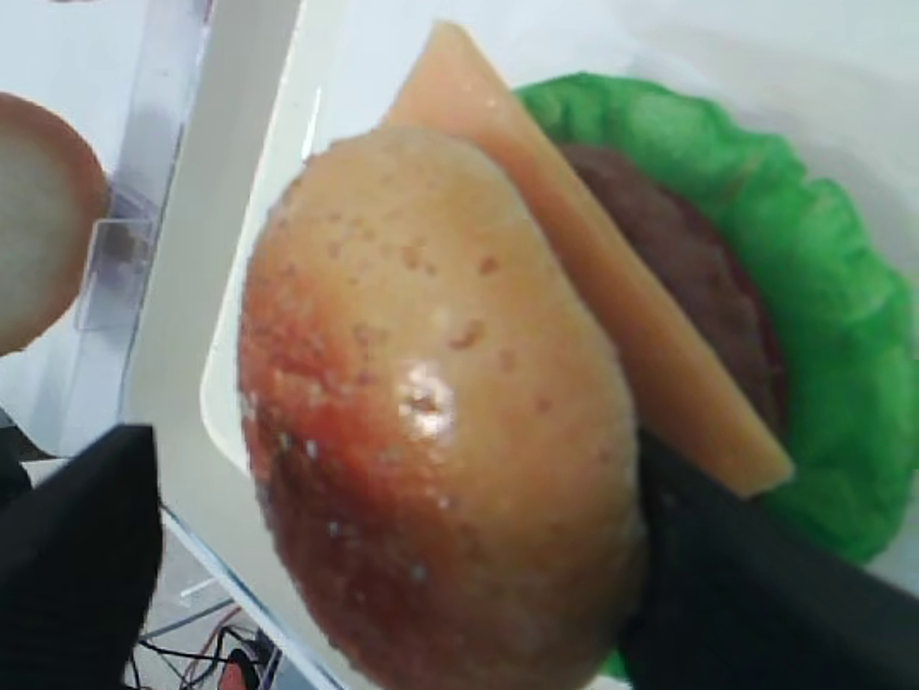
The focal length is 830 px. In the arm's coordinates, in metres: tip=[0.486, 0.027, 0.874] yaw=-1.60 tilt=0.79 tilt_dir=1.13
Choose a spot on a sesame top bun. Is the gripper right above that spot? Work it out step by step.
Sesame top bun: at (423, 416)
Going straight down, the gripper lands at: (373, 477)
Offset right in the image ≈ 0.025 m
Offset up in the image ≈ 0.016 m
Image right, in the arm's axes = (cos(yaw), sin(yaw)) = (cos(-1.60), sin(-1.60)) = (-0.029, -1.000)
Image up, in the arm's axes = (-sin(yaw), cos(yaw)) = (1.000, -0.029)
Move = offset right × image right + offset up × image up = 0.025 × (-0.029, -1.000) + 0.016 × (1.000, -0.029) = (0.015, -0.025) m
New position = tip + move = (0.486, 0.027) + (0.015, -0.025) = (0.501, 0.002) m
Distance to move = √(0.015² + (-0.025)²) = 0.029 m
Lined up (within 0.02 m)? 0.029 ≥ 0.02, so no
